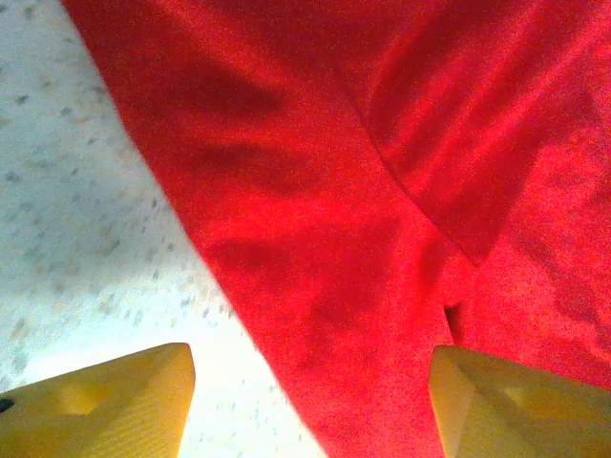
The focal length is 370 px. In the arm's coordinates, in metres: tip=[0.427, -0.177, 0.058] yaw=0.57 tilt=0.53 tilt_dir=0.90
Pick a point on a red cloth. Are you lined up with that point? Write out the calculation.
Red cloth: pixel (383, 171)
Going straight down, the gripper lands at: (252, 295)
Gap right in the picture ≈ 0.051 m
Gap up in the picture ≈ 0.039 m
Picture right, in the arm's axes = (cos(yaw), sin(yaw)) = (cos(0.57), sin(0.57)) = (0.842, 0.540)
Picture up, in the arm's axes = (-sin(yaw), cos(yaw)) = (-0.540, 0.842)
Move = gap right × picture right + gap up × picture up = 0.051 × (0.842, 0.540) + 0.039 × (-0.540, 0.842) = (0.022, 0.060) m
Target = tip + move = (0.427, -0.177) + (0.022, 0.060) = (0.449, -0.117) m
Length of the move = √(0.022² + 0.060²) = 0.064 m
Lined up (within 0.02 m)? 0.064 ≥ 0.02, so no
